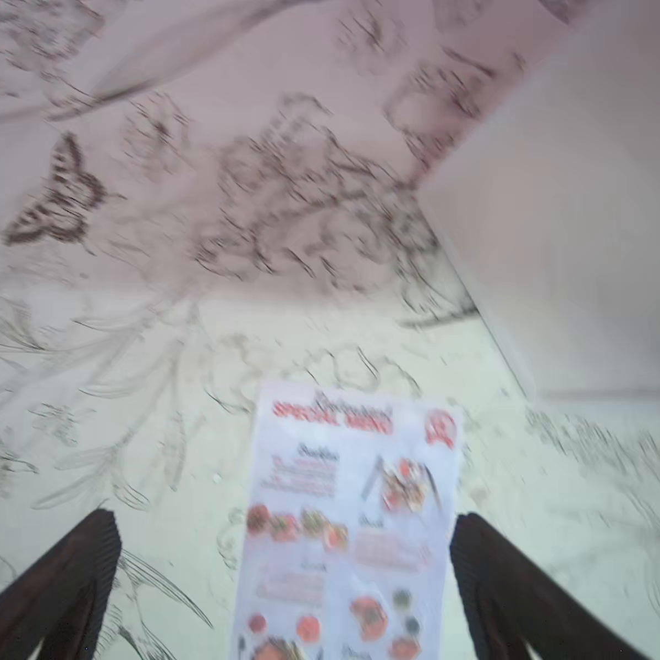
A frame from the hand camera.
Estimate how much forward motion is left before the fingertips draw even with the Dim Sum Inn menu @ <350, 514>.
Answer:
Estimated 108 millimetres.
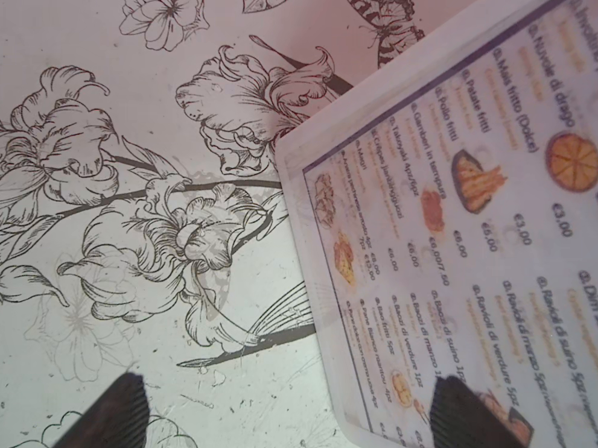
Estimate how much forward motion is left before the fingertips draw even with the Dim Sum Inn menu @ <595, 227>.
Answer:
Estimated 33 millimetres.
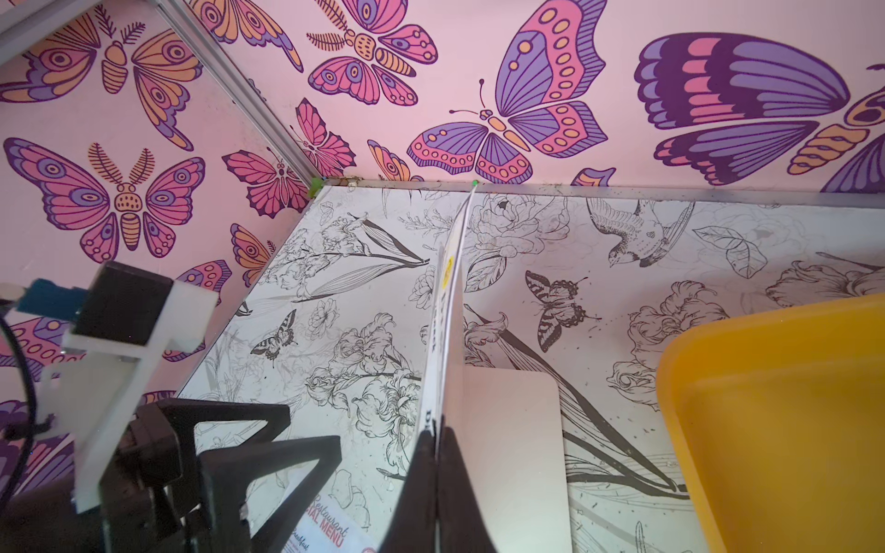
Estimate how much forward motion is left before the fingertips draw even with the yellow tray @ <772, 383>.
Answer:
Estimated 123 millimetres.
